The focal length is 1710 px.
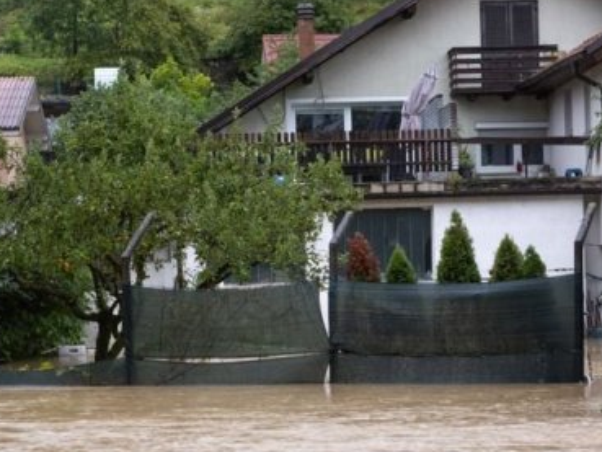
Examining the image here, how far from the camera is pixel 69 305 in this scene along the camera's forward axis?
26.4 meters

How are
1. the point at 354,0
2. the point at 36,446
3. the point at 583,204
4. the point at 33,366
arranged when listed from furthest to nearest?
the point at 354,0, the point at 583,204, the point at 33,366, the point at 36,446

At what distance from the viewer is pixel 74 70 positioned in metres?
64.8

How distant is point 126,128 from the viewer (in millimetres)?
26166

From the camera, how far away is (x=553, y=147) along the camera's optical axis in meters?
36.5

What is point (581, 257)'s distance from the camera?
70.8ft

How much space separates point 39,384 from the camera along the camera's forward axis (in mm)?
22709

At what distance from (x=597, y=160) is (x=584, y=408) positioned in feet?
49.2

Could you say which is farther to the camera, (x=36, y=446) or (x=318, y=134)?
(x=318, y=134)

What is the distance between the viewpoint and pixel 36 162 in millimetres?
24919

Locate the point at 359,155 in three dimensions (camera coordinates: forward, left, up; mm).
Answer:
(33535, -1148, 1373)

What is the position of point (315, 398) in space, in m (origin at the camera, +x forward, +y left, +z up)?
(20.96, -0.18, -2.11)

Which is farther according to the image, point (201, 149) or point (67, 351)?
point (67, 351)

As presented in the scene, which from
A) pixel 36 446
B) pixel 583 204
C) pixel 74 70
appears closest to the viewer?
pixel 36 446

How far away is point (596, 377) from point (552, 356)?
1.77 m

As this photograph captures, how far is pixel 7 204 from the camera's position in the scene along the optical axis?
25.0 m

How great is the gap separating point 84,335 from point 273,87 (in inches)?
304

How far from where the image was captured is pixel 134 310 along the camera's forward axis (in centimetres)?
2285

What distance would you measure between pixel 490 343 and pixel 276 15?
4650cm

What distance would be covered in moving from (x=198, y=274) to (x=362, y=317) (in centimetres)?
381

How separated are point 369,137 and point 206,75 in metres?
32.0

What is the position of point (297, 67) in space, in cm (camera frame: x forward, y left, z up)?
(3665, 7, 339)

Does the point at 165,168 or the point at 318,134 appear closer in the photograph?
the point at 165,168
